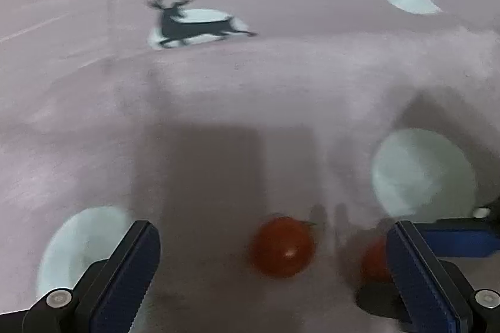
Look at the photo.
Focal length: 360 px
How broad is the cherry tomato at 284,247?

~2.7 centimetres

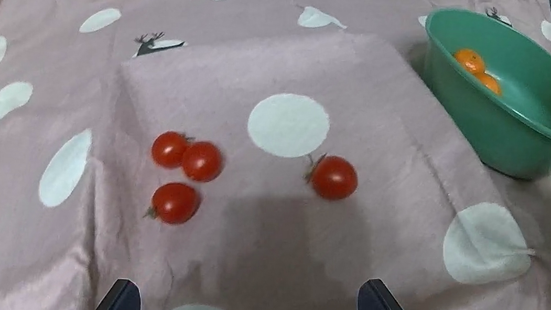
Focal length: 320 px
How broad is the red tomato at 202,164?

~2.9 centimetres

